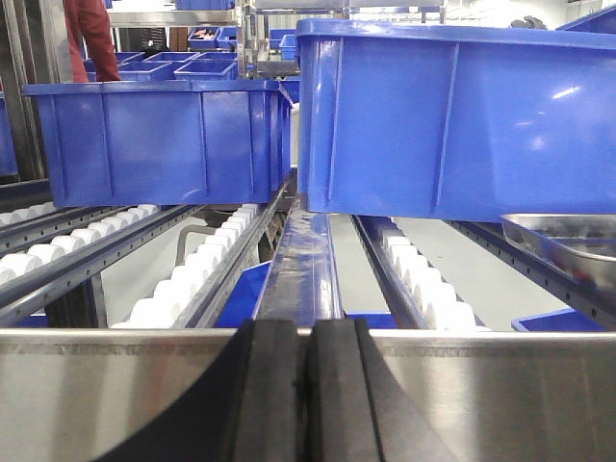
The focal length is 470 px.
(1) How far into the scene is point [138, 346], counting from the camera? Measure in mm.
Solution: ~172 mm
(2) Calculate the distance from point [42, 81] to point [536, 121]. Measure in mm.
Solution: ~720 mm
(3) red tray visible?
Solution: no
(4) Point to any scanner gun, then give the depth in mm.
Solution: can't see any scanner gun
